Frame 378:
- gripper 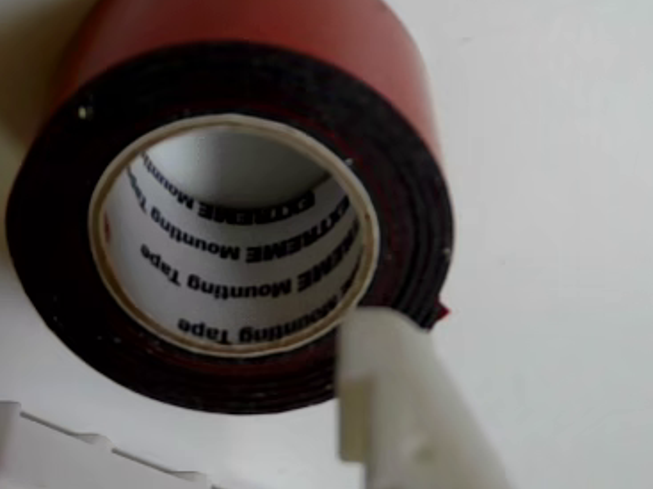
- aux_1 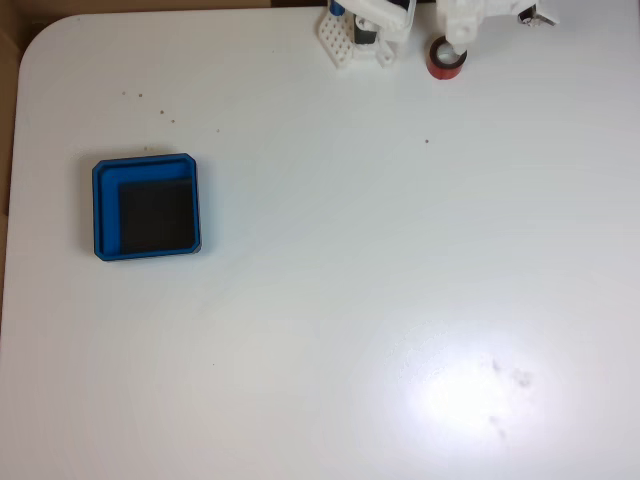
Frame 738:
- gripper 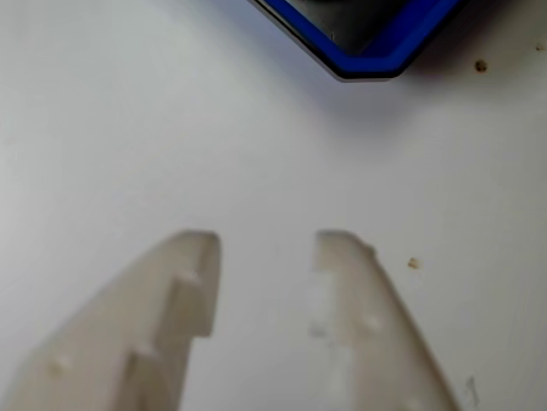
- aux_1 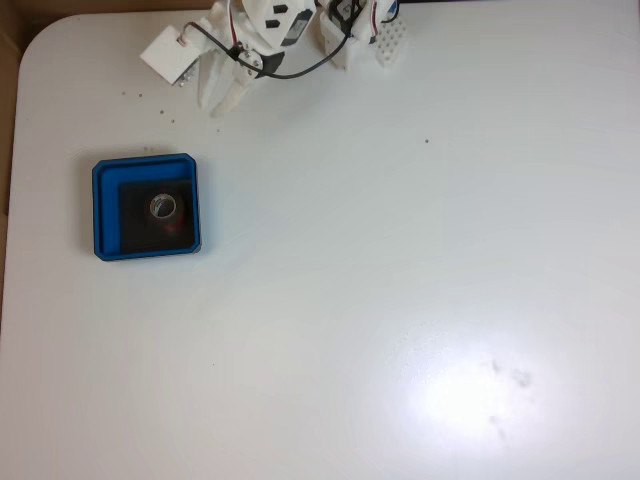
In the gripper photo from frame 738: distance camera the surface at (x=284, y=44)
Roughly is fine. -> 0.17m
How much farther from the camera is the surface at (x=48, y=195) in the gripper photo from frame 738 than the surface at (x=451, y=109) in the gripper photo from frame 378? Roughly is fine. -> 0.03m
